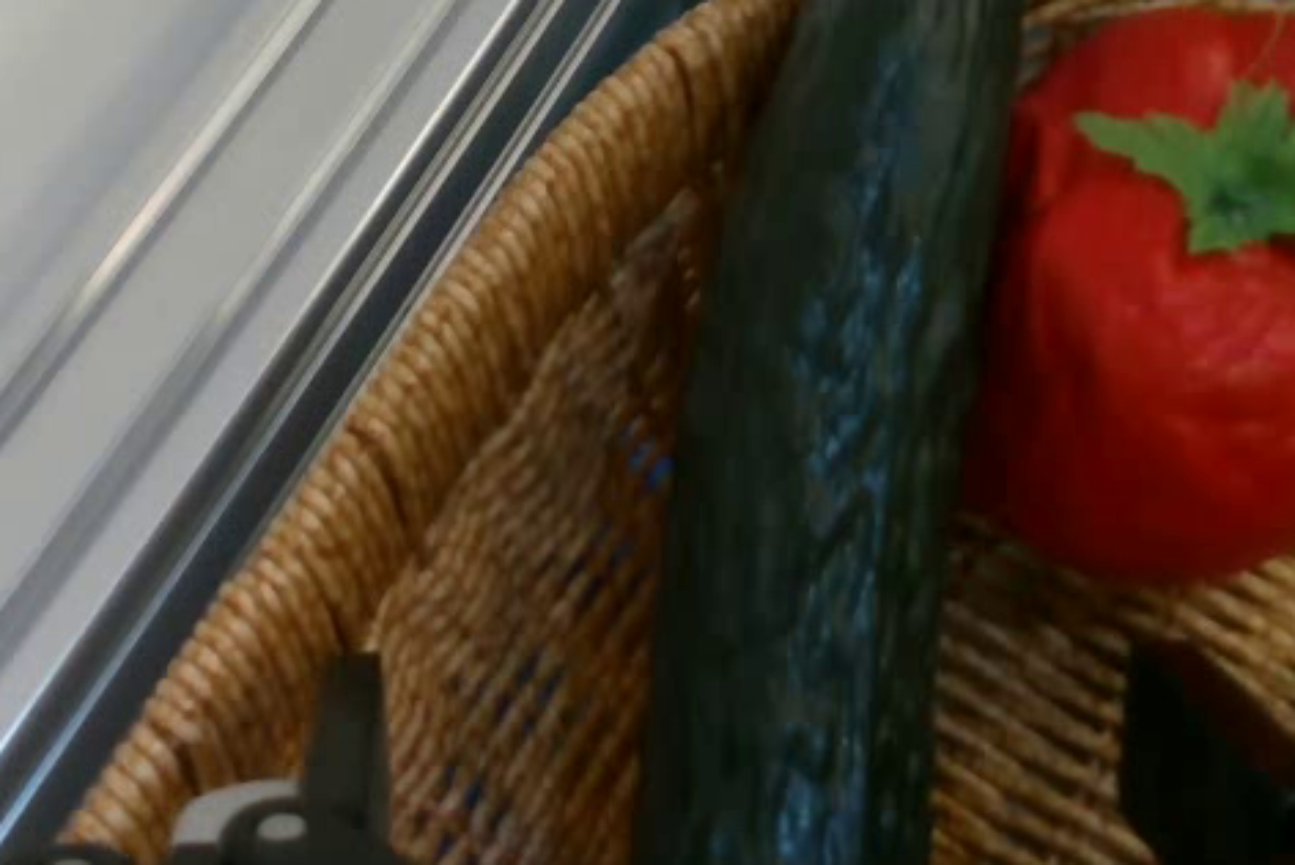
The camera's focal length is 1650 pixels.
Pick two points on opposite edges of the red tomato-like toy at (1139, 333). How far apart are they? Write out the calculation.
Real size ≈ 7.7 cm
Edges: (1139, 15), (1139, 580)
Apparent size = 580 − 15 = 565 px
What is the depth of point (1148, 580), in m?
0.227
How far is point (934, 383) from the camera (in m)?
0.200
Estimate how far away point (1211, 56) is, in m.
0.221
